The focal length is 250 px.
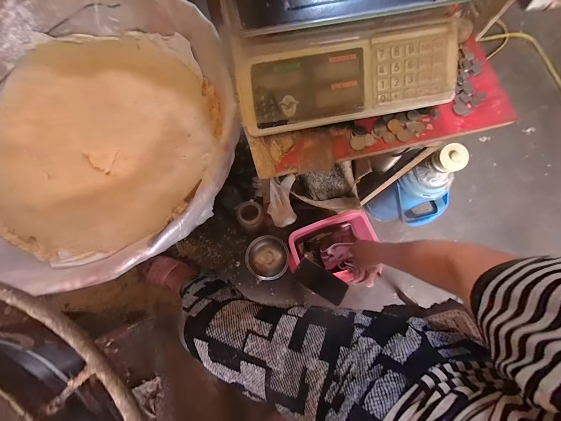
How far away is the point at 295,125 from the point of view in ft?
1.24

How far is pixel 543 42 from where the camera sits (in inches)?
51.87

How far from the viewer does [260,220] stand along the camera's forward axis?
2.576 feet

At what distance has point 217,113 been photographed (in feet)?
2.35

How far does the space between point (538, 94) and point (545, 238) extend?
0.71 meters

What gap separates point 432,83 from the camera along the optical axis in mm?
383

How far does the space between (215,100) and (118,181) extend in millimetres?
343

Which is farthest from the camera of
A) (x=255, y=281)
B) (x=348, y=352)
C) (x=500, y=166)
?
(x=500, y=166)

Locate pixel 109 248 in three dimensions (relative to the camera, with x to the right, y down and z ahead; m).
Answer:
(-0.418, 0.092, 0.614)

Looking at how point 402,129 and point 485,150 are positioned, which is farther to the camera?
point 485,150

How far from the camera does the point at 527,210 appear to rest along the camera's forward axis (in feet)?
3.37

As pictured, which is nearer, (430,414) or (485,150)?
(430,414)

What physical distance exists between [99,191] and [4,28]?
20.33 inches

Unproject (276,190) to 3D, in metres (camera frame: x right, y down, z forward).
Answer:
(-0.012, -0.064, 0.793)

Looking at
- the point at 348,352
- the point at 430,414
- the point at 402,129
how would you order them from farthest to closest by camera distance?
the point at 402,129 > the point at 348,352 > the point at 430,414

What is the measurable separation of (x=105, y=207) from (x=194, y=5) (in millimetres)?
546

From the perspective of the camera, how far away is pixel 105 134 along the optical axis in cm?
66.3

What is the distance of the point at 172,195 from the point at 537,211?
1.37 meters

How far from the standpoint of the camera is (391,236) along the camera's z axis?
37.31 inches

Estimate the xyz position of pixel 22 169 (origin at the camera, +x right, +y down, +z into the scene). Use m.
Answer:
(-0.645, -0.103, 0.627)

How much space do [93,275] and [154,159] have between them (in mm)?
321

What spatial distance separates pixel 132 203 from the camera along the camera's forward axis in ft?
2.06
